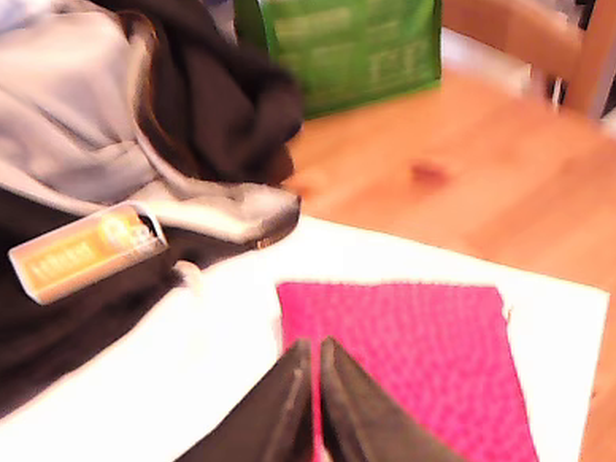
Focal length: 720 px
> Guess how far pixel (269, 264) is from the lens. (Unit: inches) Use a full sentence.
Seen from the camera, pixel (269, 264) lies at a depth of 20.8in.
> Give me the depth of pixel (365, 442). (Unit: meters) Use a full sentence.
Along the camera's viewing axis, pixel (365, 442) is 0.092m out.
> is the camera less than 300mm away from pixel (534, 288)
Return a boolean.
false
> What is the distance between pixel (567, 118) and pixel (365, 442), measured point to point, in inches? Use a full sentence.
The real-world distance between pixel (567, 118) and pixel (365, 442) is approximately 24.5in.
